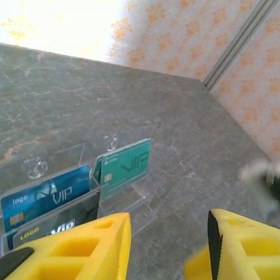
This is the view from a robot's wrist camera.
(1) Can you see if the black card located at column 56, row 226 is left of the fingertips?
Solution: Yes.
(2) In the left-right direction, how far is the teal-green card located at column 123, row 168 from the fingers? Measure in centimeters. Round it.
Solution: Left 6cm.
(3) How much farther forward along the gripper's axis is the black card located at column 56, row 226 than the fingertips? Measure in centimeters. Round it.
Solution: 9cm.
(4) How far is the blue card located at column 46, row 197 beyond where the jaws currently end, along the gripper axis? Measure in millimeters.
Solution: 102mm.
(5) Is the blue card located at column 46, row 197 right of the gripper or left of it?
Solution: Left.
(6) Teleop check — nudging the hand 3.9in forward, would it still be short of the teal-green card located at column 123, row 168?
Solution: Yes.
